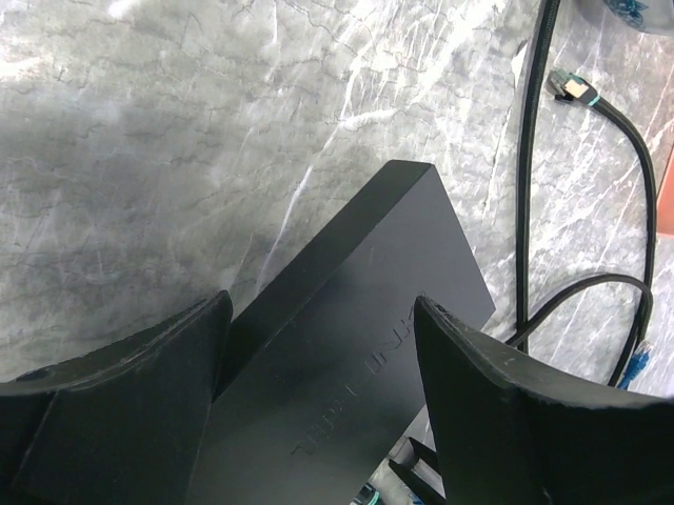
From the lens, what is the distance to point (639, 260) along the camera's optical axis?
16.03 inches

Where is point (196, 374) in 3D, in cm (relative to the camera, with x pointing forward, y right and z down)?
(11.9, -4.0, 3.4)

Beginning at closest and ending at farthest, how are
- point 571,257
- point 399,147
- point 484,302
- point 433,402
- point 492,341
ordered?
point 492,341 → point 433,402 → point 399,147 → point 484,302 → point 571,257

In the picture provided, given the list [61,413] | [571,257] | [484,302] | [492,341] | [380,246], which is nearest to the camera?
[61,413]

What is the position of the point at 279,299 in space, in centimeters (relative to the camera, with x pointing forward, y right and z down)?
(15.2, -2.1, 1.6)

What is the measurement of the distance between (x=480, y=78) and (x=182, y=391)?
0.636 feet

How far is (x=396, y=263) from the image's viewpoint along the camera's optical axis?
166mm

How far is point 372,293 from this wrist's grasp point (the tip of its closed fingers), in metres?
0.024

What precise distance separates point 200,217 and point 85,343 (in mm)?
53

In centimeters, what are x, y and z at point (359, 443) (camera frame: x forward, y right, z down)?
(17.9, 1.0, 8.2)

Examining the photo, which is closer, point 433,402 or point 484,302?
point 433,402

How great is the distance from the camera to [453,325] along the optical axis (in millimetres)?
112

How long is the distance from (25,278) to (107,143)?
0.044m

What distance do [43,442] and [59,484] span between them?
0.012 m

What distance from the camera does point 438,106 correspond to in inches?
7.57

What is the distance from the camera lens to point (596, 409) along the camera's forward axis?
46 mm

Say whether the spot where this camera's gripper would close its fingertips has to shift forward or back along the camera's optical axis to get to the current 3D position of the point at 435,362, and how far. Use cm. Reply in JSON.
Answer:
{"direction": "back", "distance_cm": 3.0}

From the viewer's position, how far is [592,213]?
31.8 centimetres

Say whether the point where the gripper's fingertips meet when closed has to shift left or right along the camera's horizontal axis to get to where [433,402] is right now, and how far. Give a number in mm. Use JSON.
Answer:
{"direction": "right", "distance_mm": 35}

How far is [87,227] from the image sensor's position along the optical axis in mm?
121

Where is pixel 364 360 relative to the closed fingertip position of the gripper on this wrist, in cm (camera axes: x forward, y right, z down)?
(1.9, 1.8, 2.5)

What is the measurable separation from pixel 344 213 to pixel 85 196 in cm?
9.2

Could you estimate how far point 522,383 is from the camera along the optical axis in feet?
0.238

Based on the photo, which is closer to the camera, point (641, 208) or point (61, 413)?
point (61, 413)

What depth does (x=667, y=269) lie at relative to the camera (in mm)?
473

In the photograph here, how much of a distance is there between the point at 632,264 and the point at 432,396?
381 millimetres
